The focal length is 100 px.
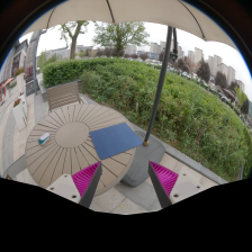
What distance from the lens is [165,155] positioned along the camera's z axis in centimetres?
140.2

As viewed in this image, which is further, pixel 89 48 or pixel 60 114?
pixel 89 48

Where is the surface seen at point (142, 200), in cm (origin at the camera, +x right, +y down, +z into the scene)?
(18.1, 84.5, 85.0)

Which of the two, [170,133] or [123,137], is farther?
[170,133]

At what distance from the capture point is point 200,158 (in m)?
1.226

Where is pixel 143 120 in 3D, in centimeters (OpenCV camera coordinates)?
(31.3, -8.6, 177.1)

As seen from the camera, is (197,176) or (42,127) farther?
(197,176)

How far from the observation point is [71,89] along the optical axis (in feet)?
3.624

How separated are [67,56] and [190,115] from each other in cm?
560.2

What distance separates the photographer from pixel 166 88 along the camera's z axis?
4.721 feet

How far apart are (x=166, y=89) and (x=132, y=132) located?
1.222 metres

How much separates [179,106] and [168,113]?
0.710ft

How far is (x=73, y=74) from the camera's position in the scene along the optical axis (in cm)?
286.0

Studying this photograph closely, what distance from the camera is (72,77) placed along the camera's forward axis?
2.888m

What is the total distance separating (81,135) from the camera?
0.531 metres

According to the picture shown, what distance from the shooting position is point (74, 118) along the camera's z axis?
2.113 ft

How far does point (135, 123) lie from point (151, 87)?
746 millimetres
